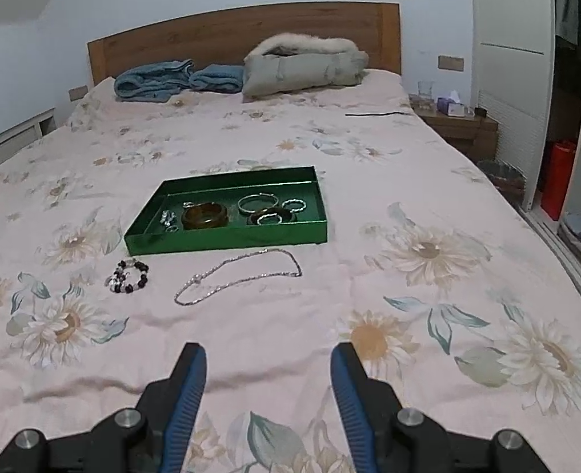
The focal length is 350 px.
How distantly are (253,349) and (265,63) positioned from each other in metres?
1.368

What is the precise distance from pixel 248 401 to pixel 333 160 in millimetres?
593

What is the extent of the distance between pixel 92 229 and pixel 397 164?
632 millimetres

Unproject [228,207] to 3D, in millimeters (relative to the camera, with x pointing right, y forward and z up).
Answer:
(-106, 598, 50)

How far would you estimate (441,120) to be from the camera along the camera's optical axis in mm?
1528

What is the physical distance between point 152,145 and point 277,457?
3.202ft

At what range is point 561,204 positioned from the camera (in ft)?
3.883

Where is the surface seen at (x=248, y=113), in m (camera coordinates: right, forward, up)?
(-0.154, 1.262, 0.465)

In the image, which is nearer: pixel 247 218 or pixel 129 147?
pixel 247 218

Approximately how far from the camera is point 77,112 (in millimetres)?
1530

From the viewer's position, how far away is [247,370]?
31.1 centimetres

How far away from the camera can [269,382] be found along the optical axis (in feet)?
0.979

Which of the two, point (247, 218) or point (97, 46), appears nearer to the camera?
point (247, 218)

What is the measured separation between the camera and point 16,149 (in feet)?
5.456

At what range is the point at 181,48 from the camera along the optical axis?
1.734 metres

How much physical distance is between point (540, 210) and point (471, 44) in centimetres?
103.8

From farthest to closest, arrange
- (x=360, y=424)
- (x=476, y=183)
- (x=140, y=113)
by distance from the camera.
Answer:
(x=140, y=113) → (x=476, y=183) → (x=360, y=424)

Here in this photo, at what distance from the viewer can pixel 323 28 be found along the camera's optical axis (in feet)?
5.392

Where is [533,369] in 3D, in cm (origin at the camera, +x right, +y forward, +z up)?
(23.8, 26.2, -12.2)

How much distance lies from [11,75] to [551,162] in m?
2.981

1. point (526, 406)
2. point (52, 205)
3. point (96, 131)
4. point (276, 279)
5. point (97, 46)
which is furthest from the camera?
point (97, 46)

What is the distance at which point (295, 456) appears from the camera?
0.774ft
